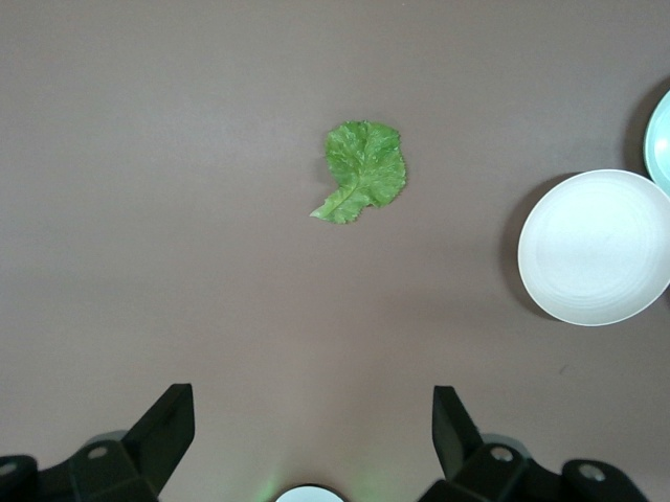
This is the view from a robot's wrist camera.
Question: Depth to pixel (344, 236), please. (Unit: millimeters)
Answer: 616 mm

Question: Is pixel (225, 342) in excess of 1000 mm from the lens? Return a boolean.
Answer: false

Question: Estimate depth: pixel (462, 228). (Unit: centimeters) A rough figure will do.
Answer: 60 cm

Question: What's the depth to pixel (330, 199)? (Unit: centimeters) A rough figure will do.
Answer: 60 cm

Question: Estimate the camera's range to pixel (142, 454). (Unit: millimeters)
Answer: 114 mm

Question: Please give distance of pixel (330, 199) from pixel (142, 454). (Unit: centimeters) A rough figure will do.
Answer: 51 cm

